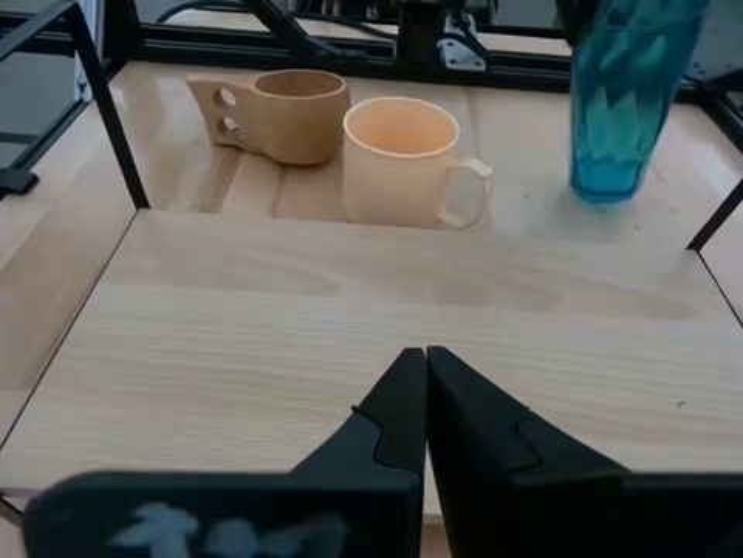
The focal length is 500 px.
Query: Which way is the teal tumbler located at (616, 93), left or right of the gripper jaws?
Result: Right
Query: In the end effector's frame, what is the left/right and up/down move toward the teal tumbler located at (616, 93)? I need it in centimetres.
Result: Right 16.9 centimetres / up 5.6 centimetres
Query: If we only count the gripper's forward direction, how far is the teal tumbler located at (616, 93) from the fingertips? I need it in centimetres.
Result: ~30.0 centimetres
